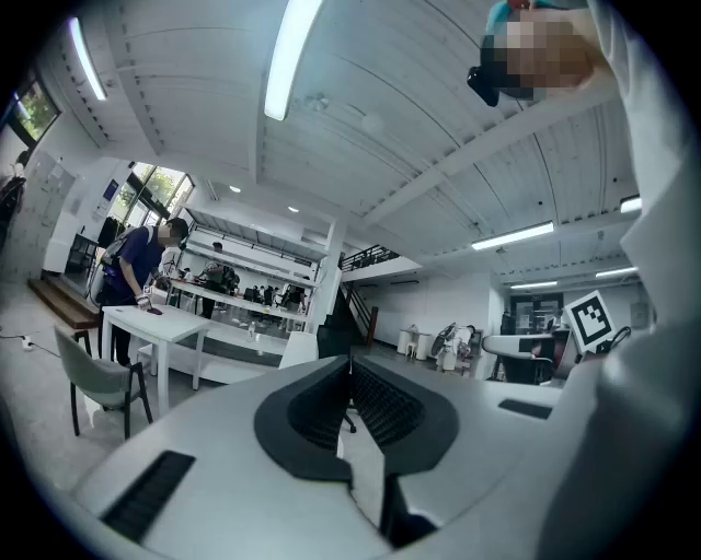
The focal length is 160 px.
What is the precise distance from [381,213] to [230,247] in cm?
730.8

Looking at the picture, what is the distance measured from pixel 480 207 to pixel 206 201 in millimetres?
8733

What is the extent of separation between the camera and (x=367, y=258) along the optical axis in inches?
275.23

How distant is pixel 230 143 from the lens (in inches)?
62.34

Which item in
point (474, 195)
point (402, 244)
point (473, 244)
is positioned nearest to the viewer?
point (474, 195)

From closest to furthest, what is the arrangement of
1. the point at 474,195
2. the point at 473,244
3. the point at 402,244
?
the point at 474,195, the point at 473,244, the point at 402,244

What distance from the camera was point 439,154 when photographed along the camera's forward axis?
1415 mm

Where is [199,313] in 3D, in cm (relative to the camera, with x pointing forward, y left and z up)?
(306.6, 349.3, -85.9)

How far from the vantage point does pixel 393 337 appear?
5.53 meters

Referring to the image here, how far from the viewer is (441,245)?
10.633ft

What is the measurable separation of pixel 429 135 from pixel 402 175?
2.089 feet

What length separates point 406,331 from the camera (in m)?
4.83

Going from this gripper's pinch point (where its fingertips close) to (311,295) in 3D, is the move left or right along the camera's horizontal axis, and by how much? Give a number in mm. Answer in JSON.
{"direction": "left", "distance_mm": 558}

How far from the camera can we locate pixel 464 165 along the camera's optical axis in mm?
1280

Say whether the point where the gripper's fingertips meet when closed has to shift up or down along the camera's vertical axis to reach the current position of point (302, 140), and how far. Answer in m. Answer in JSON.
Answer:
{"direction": "up", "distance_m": 1.658}

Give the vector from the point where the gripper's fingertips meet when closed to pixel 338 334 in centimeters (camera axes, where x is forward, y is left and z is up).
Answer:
(187.3, 12.8, -65.8)

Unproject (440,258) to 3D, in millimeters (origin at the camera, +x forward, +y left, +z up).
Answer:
(3714, -2246, 448)

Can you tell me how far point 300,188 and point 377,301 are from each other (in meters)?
5.15

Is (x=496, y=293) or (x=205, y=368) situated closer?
(x=205, y=368)

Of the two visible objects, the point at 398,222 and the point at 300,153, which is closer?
the point at 300,153

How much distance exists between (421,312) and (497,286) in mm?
2444

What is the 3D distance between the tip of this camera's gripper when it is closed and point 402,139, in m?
2.02

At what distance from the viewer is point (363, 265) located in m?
7.13

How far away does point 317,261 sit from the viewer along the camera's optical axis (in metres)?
2.60

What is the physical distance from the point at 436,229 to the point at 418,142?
173.8 cm

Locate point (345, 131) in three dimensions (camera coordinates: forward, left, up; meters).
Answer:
(1.414, 0.033, 1.539)
